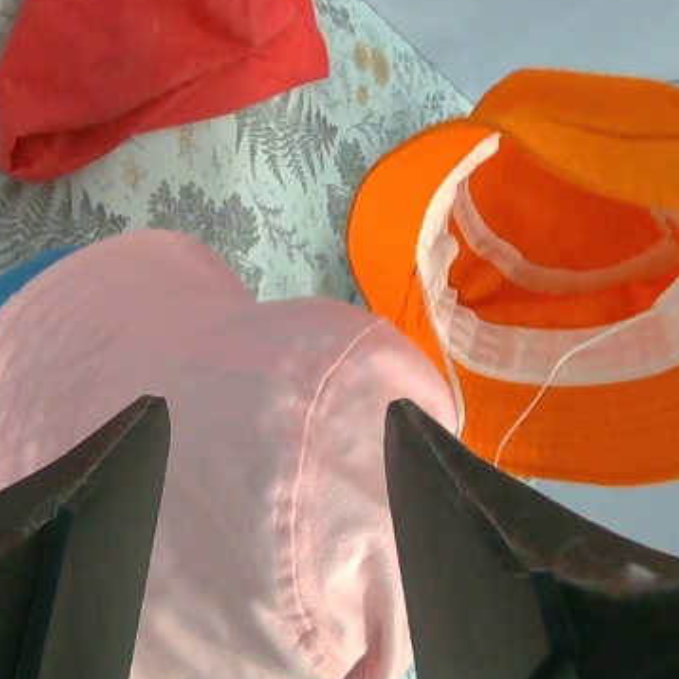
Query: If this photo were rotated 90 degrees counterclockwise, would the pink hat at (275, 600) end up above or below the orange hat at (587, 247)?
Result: Below.
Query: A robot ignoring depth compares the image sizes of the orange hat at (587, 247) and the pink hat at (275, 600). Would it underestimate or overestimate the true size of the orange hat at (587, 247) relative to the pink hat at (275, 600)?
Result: Underestimate.
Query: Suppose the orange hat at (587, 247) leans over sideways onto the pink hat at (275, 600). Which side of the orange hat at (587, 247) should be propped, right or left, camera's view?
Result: Left.
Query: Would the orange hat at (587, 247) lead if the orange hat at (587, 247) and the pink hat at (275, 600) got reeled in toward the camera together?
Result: No.
